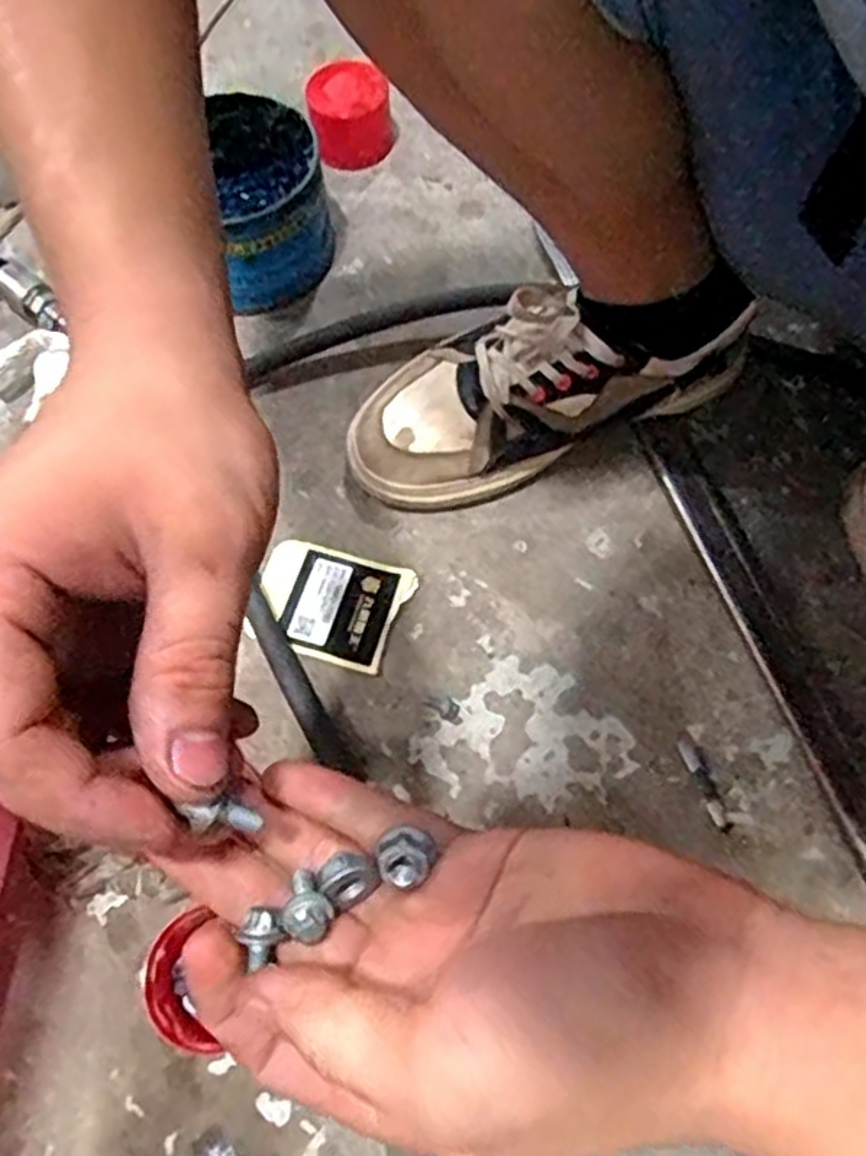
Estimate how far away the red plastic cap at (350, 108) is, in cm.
68.6
